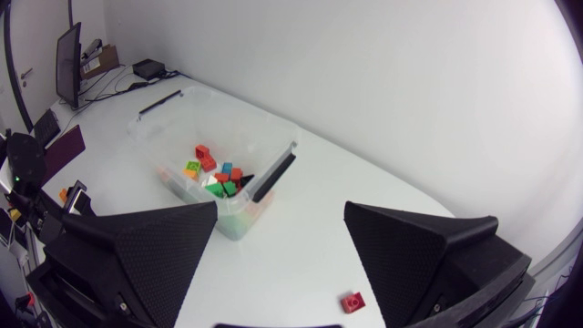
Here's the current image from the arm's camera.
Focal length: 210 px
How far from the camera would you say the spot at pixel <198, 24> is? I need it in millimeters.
662

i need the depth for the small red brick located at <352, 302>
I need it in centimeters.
26.9

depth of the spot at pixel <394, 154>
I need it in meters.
0.517

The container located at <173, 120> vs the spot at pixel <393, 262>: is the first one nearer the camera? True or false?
false

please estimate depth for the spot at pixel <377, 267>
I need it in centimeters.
7.6

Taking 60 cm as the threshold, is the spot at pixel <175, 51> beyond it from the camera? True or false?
true

